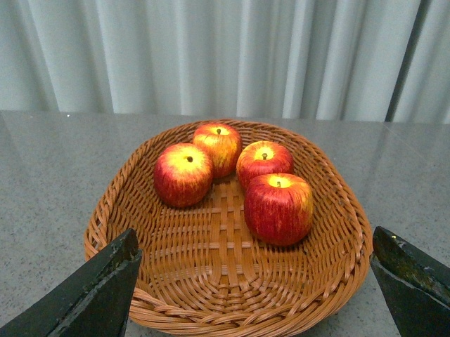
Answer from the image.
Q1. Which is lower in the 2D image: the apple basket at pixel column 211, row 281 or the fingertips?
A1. The apple basket at pixel column 211, row 281 is lower in the 2D image.

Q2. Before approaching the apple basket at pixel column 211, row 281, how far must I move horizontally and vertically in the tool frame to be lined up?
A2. It's 2 cm to the left and 14 cm down.

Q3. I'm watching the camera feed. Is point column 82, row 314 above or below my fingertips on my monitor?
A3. In the photo, point column 82, row 314 is below the fingertips.

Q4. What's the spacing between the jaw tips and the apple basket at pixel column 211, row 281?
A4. It measures 17 cm.

